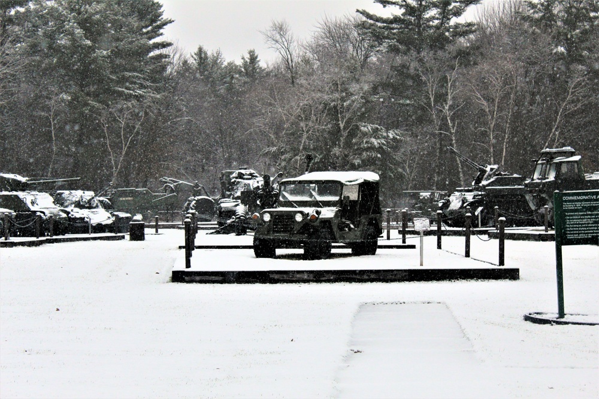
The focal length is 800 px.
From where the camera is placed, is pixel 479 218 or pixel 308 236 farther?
pixel 479 218

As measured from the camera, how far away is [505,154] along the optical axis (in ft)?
158

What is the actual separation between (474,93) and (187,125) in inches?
1033

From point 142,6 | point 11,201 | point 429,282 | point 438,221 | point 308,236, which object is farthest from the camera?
point 142,6

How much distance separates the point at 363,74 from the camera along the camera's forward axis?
53562mm

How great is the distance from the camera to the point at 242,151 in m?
68.1

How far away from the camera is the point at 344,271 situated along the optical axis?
47.1 ft

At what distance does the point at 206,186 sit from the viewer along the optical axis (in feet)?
220

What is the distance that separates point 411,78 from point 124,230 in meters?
26.0

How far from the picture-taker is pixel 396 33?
5303 centimetres

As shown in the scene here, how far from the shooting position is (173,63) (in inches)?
2530

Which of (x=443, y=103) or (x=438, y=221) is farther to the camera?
(x=443, y=103)

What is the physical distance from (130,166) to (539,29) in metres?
28.7

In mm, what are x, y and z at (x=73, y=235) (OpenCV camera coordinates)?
(-8144, 1316, 28750)

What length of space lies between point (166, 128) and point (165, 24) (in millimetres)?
8761

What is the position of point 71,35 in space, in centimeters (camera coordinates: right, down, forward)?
(-1430, -1030, 5009)

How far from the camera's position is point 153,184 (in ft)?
211

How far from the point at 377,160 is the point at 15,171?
75.9 feet

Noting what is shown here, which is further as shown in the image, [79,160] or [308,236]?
[79,160]

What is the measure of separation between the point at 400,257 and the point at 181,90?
2099 inches

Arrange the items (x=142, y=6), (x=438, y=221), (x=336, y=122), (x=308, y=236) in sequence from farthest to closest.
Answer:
(x=142, y=6), (x=336, y=122), (x=438, y=221), (x=308, y=236)

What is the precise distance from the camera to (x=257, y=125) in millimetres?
64188

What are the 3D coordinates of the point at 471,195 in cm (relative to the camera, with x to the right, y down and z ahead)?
(715, -15, 3328)
